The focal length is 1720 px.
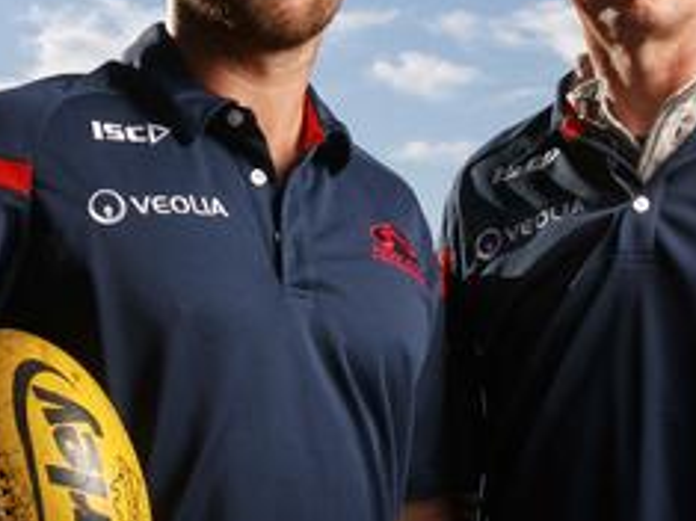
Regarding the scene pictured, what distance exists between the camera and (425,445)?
307 cm

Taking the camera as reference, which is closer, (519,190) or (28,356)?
(28,356)

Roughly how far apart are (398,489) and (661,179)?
27.8 inches

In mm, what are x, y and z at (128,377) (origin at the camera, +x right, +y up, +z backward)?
(-344, -183, -2726)

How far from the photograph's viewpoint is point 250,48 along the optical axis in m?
3.00

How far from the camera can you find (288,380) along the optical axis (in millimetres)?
2764

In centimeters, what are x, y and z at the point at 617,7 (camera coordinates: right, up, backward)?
(47, 44, -294)

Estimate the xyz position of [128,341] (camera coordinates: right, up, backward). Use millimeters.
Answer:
(-344, -127, -2722)

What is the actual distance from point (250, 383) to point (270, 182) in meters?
0.39

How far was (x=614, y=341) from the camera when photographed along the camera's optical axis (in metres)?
2.76

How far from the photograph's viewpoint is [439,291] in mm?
3144

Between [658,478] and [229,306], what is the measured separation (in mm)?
729

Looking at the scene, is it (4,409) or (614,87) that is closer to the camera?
(4,409)

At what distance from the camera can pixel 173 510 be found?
8.92 ft

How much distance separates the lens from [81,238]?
2.74 m

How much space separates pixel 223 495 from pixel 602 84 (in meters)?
1.03

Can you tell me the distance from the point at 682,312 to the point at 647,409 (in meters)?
0.17

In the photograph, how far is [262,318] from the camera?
2762 mm

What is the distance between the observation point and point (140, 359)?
8.94 ft

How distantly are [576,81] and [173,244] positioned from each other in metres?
0.90
